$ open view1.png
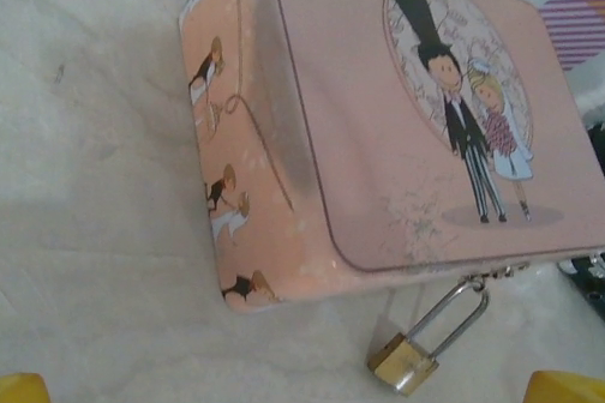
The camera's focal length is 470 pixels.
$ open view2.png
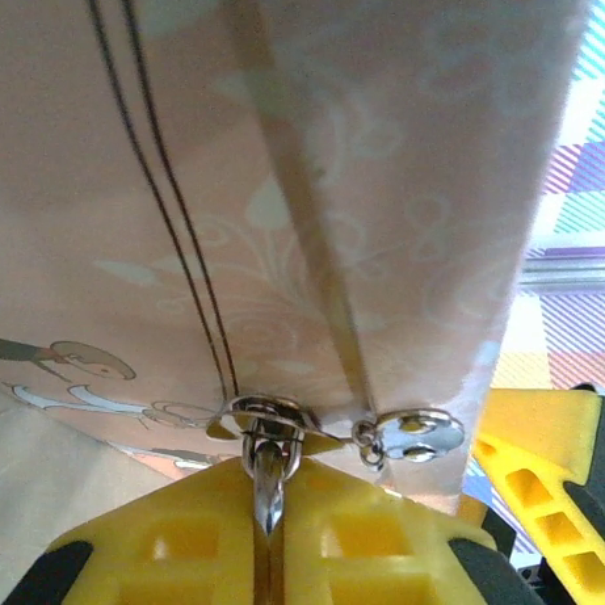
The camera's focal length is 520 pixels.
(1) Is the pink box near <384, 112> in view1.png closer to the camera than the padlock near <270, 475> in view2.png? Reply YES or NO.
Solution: NO.
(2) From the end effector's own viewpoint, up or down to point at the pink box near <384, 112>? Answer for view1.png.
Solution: Up.
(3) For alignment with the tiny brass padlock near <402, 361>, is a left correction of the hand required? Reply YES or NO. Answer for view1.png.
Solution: NO.
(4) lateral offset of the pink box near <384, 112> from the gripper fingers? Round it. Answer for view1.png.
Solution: 4 cm right.
